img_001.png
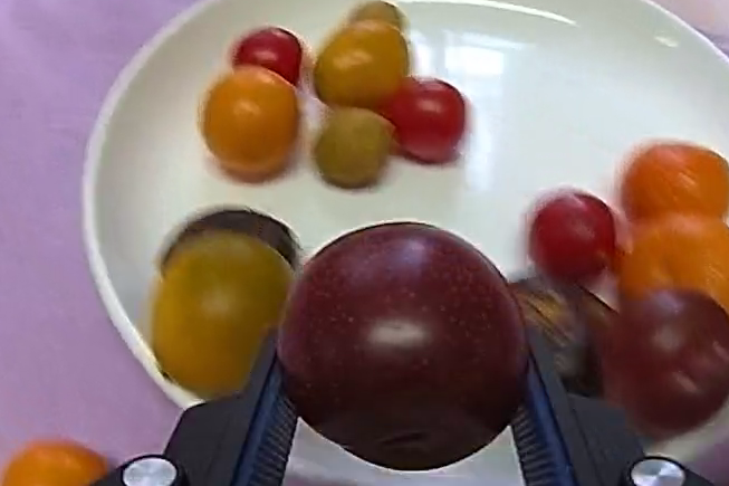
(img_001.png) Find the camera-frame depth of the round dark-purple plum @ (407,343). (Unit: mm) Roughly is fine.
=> 96 millimetres
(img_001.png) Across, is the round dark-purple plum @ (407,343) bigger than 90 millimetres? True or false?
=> False
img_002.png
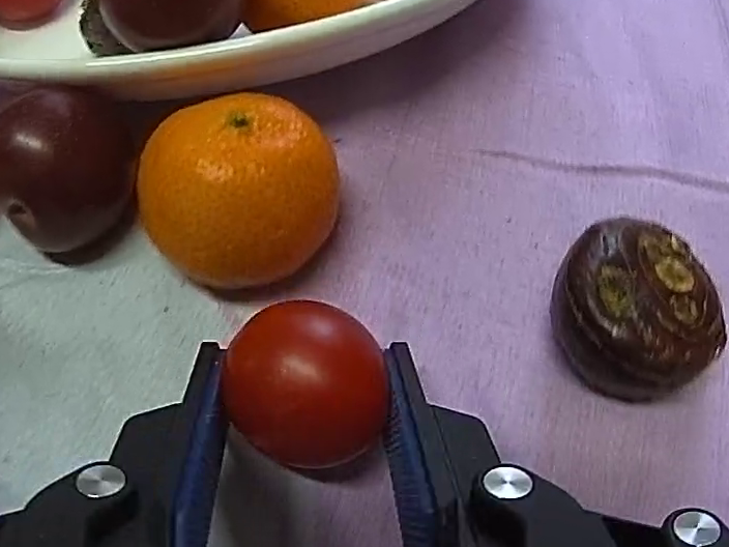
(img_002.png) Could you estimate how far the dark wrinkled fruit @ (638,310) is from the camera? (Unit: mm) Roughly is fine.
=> 114 millimetres
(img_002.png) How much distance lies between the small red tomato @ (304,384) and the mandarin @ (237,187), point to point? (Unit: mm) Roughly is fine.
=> 44 millimetres
